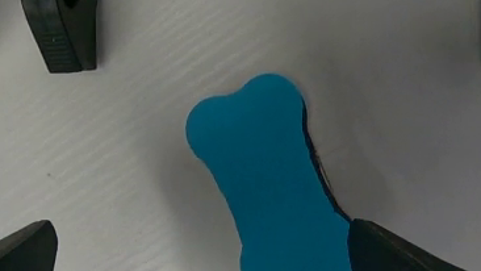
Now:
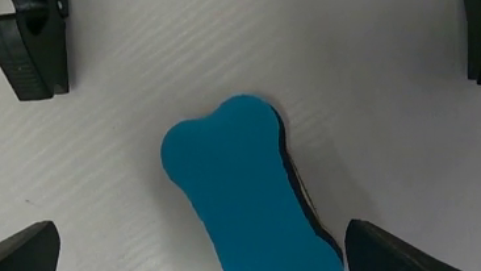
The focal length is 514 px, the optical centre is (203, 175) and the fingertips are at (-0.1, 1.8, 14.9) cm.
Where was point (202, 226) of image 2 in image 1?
[224, 201]
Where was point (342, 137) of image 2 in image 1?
[360, 122]
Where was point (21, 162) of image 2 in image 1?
[46, 135]
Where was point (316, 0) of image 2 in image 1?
out of view
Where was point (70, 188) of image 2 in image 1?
[91, 164]
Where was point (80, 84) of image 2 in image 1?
[108, 62]
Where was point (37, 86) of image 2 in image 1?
[68, 58]
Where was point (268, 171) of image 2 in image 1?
[290, 149]
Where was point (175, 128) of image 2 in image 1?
[201, 103]
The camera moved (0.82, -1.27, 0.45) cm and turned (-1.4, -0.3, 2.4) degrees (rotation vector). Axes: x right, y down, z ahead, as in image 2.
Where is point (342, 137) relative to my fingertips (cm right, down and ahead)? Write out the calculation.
In image 1: (360, 122)
Lens distortion: small
Corrected for the turn = (360, 122) rotated by (1.4, 0.3, -2.4) degrees = (361, 103)
Shift in y = 103 - 137 = -34 px
Pixels from centre = 103 - 175 = -72 px
Depth = (focal length × move down - pixels from centre × move ahead) / shift = (514 × (-1.27) - (-72) × 0.45) / (-34) = (-652.78 - (-32.4)) / (-34) = -620.38 / (-34) = 18.2 cm
Right of the camera = (x - centre x) × depth / focal length = (342 - 203) × 18.2 / 514 = 4.9 cm
Down from the camera = (y - centre y) × depth / focal length = (137 - 175) × 18.2 / 514 = -1.3 cm
Offset = (right, down, depth) - fingertips = (4.9, -1.3, 18.2) - (-0.1, 1.8, 14.9) = (5.0, -3.1, 3.3) cm
Between the fingers? no
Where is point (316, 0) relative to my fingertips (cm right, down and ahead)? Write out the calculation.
In image 1: out of view, so can't triangulate
Depth by eye ≈ 17.4 cm
Right of the camera = (x - centre x) × depth / focal length = (316 - 203) × 17.4 / 514 = 3.8 cm
Down from the camera = (y - centre y) × depth / focal length = (0 - 175) × 17.4 / 514 = -5.9 cm
Offset = (right, down, depth) - fingertips = (3.8, -5.9, 17.4) - (-0.1, 1.8, 14.9) = (3.9, -7.7, 2.5) cm
Between the fingers? no
